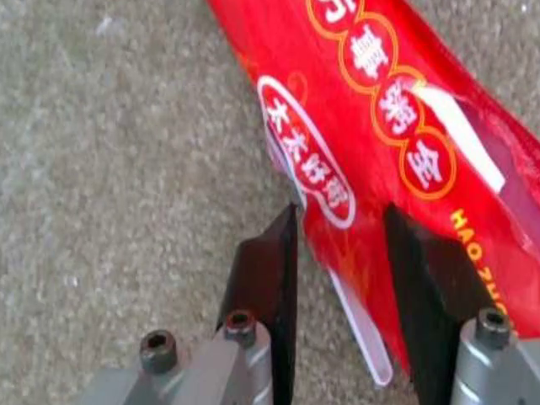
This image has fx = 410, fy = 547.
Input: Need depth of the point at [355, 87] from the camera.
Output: 12.3 centimetres
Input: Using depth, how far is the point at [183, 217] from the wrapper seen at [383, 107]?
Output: 7.3 centimetres
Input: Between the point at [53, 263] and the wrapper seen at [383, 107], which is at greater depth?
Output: the point at [53, 263]
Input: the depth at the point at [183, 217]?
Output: 14.6 centimetres
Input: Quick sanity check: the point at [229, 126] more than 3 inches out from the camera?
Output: yes
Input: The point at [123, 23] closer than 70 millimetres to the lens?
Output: no
